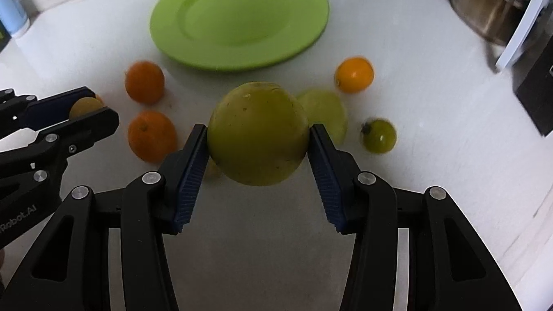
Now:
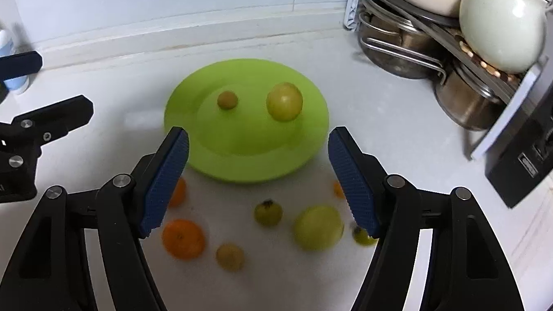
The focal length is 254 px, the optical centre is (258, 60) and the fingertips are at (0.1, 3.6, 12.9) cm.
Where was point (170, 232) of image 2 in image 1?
[134, 124]
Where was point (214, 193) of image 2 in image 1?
[198, 86]
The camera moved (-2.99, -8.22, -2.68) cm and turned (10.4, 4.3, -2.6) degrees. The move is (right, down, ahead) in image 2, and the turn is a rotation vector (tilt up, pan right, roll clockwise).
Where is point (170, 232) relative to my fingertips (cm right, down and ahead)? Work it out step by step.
In image 1: (134, 124)
Lens distortion: too large to triangulate
Estimated depth ≈ 18.5 cm
Right of the camera ≈ -8.2 cm
Down from the camera ≈ 15.9 cm
Offset = (right, down, depth) - fingertips = (-8.2, 15.9, 18.5) - (0.1, 3.6, 12.9) = (-8.3, 12.3, 5.6) cm
Between the fingers? no
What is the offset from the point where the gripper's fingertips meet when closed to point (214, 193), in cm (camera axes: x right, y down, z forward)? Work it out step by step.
In image 1: (198, 86)
Lens distortion: too large to triangulate
Estimated depth ≈ 25.6 cm
Right of the camera ≈ -5.1 cm
Down from the camera ≈ 15.0 cm
Offset = (right, down, depth) - fingertips = (-5.1, 15.0, 25.6) - (0.1, 3.6, 12.9) = (-5.2, 11.4, 12.7) cm
Between the fingers? no
